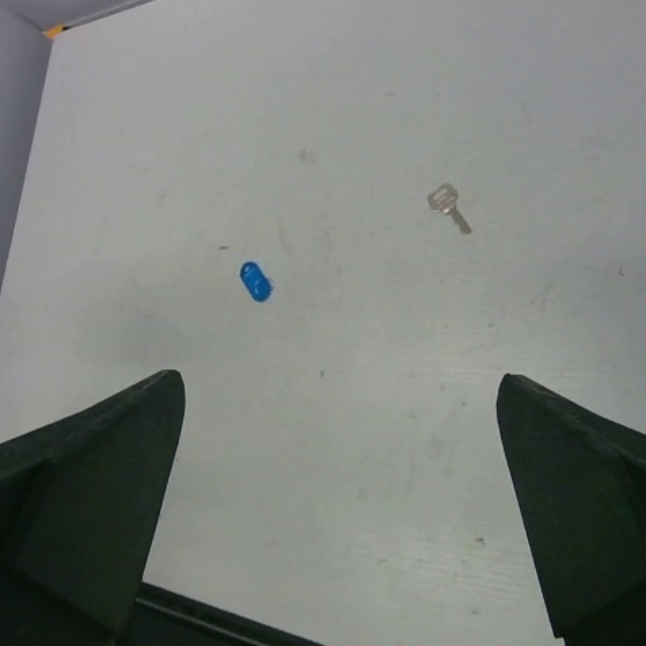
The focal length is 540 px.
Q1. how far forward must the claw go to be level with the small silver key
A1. 11.8 in

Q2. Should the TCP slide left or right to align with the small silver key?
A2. Right

